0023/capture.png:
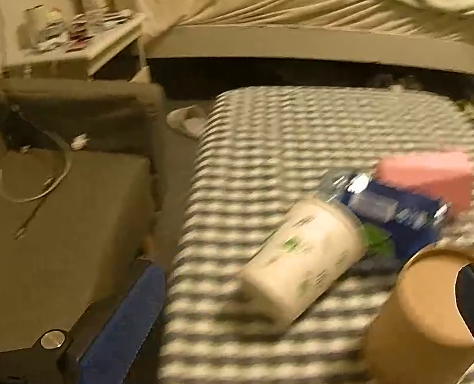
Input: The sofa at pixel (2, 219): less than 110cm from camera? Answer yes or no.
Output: yes
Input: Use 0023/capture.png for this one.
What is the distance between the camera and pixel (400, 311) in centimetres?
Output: about 17.9cm
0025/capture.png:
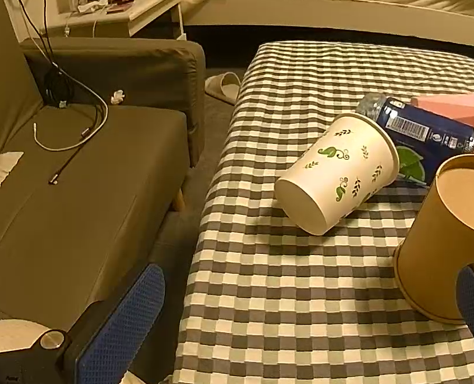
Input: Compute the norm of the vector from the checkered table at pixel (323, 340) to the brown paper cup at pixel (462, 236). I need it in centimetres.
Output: about 10.7cm
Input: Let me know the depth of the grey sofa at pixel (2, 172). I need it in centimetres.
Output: about 68.7cm
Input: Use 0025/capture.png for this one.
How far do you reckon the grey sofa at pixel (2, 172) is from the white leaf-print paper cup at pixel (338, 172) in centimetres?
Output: about 75.6cm
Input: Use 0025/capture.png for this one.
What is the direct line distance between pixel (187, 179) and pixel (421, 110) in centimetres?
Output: about 87.3cm
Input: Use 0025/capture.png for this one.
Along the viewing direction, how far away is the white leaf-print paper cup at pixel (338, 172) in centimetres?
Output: about 24.1cm
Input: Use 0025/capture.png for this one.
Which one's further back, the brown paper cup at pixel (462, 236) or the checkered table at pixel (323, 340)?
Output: the checkered table
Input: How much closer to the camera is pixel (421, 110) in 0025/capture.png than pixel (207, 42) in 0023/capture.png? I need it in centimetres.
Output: 111.0cm
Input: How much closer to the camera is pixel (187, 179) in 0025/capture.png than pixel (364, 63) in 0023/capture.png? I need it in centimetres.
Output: 50.7cm
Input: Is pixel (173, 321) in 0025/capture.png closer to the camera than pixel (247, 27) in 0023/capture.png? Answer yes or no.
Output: yes
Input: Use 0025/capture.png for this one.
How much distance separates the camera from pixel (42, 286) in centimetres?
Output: about 49.3cm
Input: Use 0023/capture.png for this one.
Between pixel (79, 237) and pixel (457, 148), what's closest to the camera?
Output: pixel (457, 148)
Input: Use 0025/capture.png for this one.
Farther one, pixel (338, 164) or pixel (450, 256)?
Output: pixel (338, 164)
